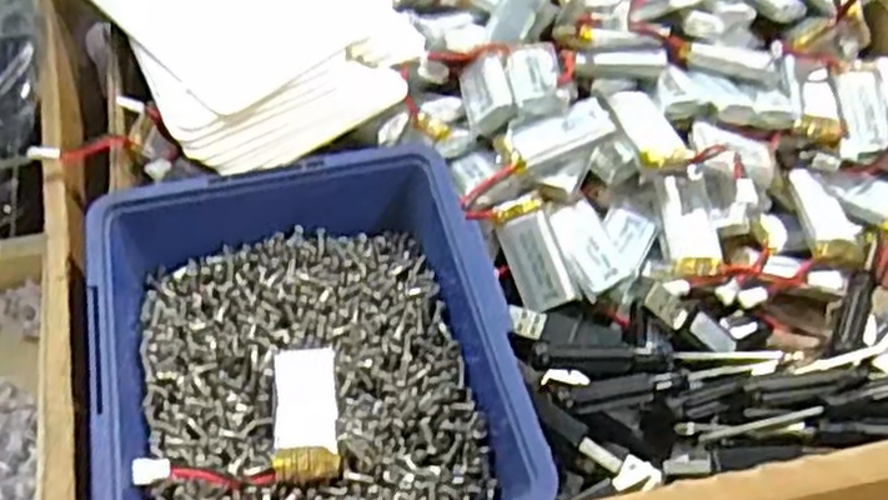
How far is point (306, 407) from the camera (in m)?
0.27
